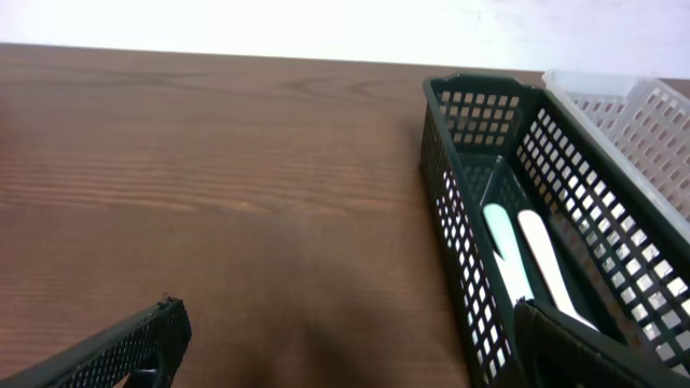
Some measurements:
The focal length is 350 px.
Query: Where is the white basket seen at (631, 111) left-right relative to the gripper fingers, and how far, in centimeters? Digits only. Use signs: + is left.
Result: -31.2
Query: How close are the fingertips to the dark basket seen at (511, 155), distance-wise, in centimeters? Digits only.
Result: 34.4
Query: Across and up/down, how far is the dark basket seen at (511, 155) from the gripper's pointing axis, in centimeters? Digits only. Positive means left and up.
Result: [-17.9, -5.7]
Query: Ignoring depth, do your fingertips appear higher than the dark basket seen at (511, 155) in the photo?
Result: no
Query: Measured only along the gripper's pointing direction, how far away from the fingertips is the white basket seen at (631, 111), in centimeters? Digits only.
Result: 31.1
